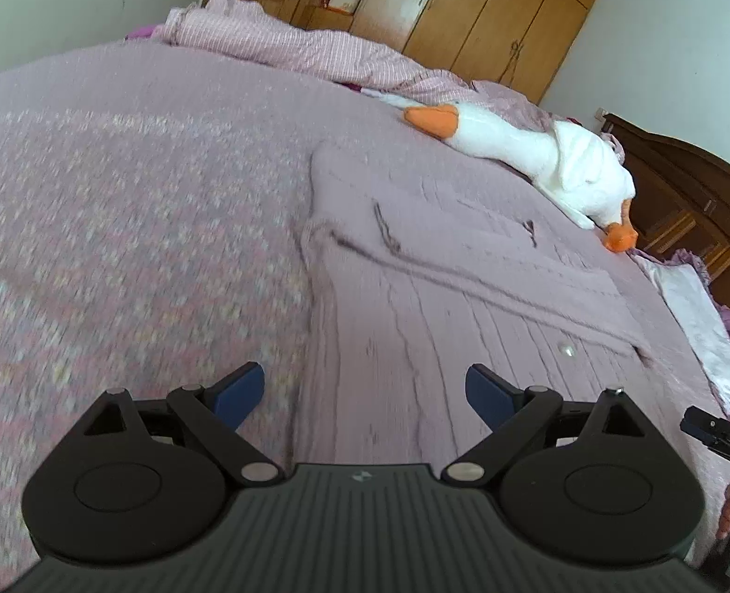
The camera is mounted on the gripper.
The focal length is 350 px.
Which of these two is further from the camera: the point at column 468, row 438, the point at column 625, row 364?
the point at column 625, row 364
What is the depth value of the point at column 158, row 159 in cm?
24.5 centimetres
What's the z-distance of the point at column 251, row 396 from the camera in cm?
12.4 centimetres
How far does the point at column 659, row 213 lie from the point of view of this shot in cm?
111.1 centimetres
